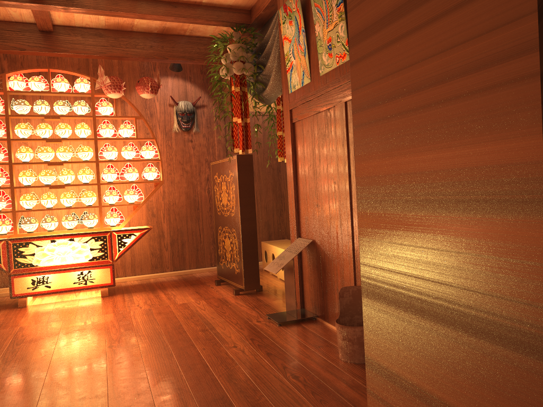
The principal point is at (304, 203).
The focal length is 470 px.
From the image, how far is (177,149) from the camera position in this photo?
550 centimetres

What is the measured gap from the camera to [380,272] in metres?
0.37

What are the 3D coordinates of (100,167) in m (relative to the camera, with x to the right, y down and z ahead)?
(-2.25, -0.40, 5.18)

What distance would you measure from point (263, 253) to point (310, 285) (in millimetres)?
2136

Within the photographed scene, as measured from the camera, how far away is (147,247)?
5.37 metres

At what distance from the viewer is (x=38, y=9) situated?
3602mm

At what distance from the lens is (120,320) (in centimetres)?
355

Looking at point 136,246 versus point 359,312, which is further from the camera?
point 136,246

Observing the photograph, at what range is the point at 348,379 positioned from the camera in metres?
2.23

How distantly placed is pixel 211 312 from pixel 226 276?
3.09 feet

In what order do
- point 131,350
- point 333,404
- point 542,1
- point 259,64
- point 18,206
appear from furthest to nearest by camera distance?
1. point 18,206
2. point 259,64
3. point 131,350
4. point 333,404
5. point 542,1

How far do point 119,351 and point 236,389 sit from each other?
3.34 feet

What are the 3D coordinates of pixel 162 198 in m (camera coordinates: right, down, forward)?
(-1.65, -0.06, 5.44)

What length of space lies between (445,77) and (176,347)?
2860 mm

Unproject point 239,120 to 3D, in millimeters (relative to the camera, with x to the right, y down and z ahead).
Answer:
(-578, -745, 4208)

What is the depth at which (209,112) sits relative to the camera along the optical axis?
18.5ft

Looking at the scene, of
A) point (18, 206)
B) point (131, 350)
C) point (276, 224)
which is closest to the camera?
point (131, 350)

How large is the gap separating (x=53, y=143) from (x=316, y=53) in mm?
2951

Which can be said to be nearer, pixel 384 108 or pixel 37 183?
pixel 384 108

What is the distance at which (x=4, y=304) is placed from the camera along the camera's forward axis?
14.3 feet

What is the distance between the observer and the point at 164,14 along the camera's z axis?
12.7ft

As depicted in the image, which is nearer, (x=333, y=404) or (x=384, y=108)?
(x=384, y=108)

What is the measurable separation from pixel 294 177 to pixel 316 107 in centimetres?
61
